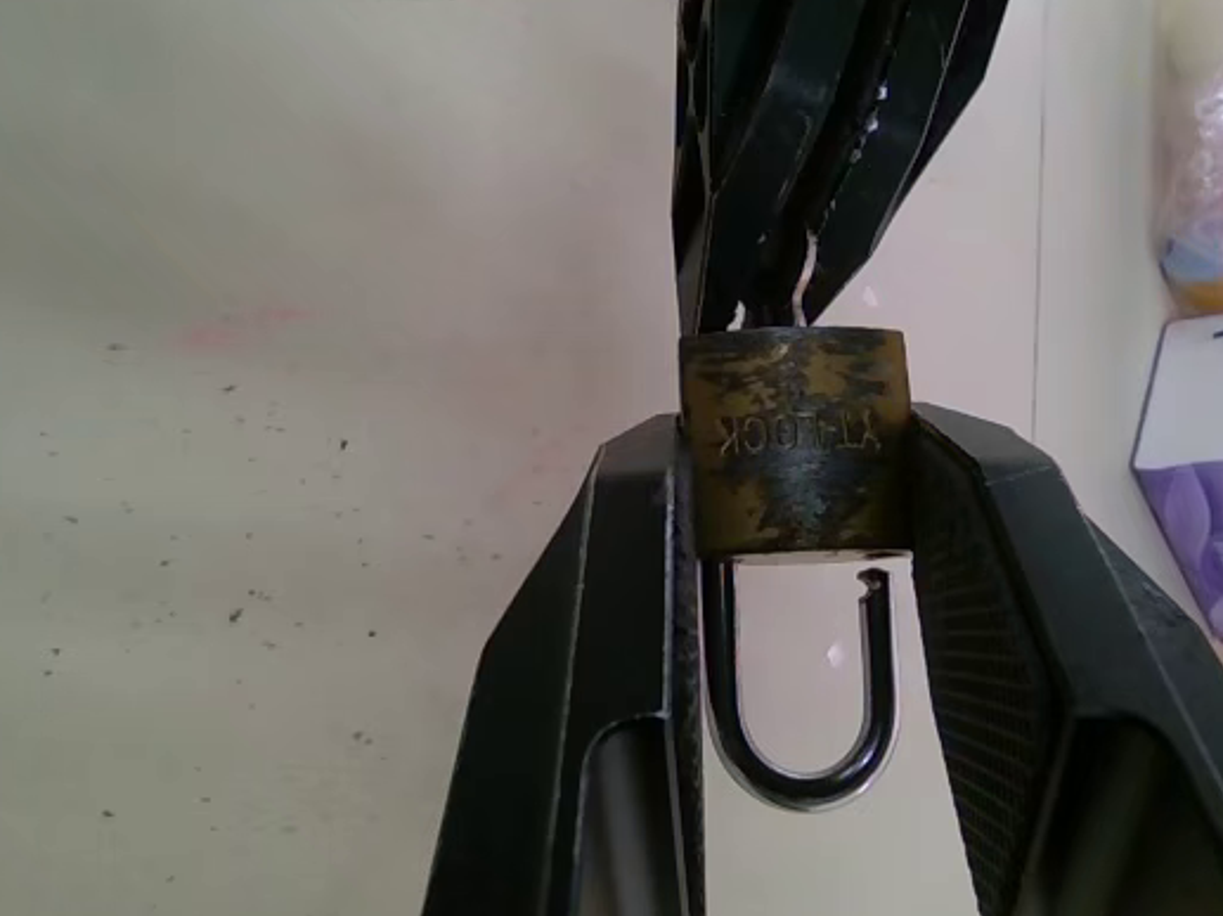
Prompt: How far away from the viewer does the brass padlock at pixel (796, 413) sit, in centimeters? Use a full sentence.
Response: In this image, the depth of the brass padlock at pixel (796, 413) is roughly 9.4 centimetres.

Prompt: Does the brass padlock at pixel (796, 413) measure less than 5 centimetres from side to side? Yes or no?
Response: Yes.

